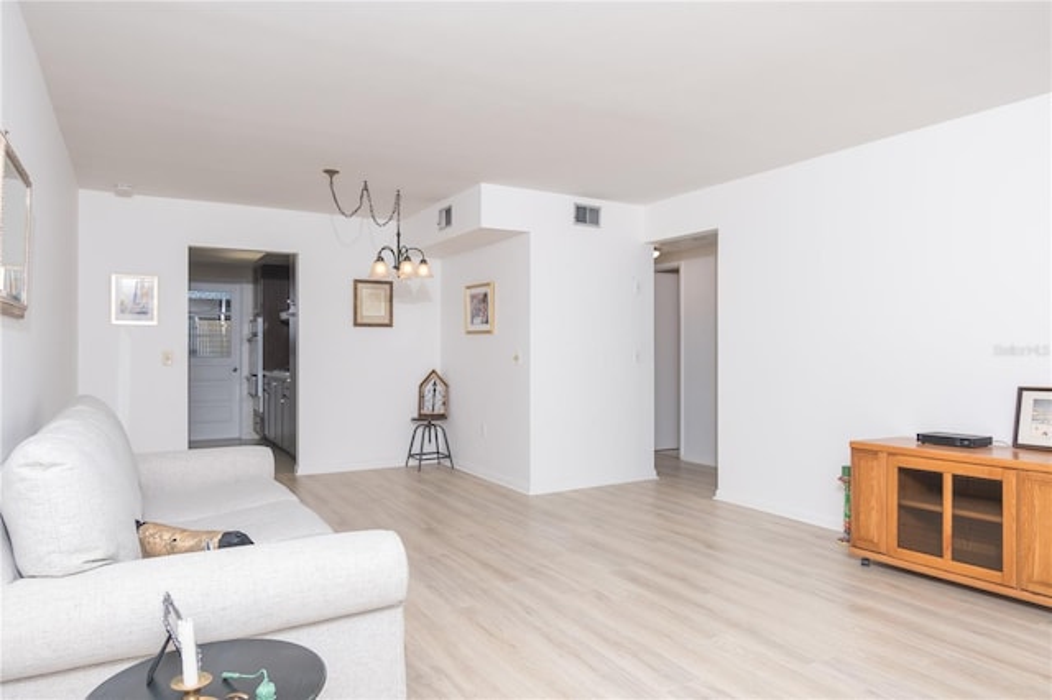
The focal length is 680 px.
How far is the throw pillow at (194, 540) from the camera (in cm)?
205.9
